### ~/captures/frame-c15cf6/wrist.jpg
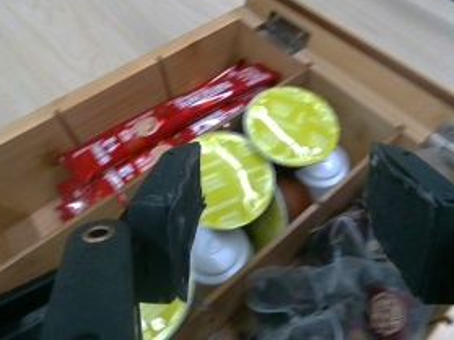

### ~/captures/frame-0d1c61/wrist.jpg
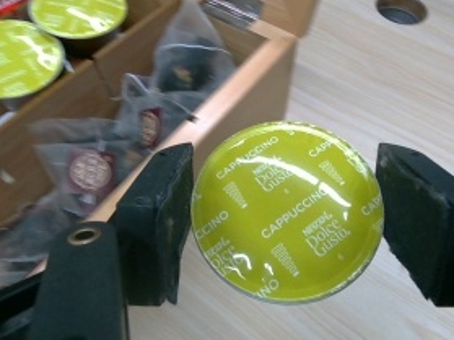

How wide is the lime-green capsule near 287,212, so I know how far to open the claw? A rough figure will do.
around 5cm
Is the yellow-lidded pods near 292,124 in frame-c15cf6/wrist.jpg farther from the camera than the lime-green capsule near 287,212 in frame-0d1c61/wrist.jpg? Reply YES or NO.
YES
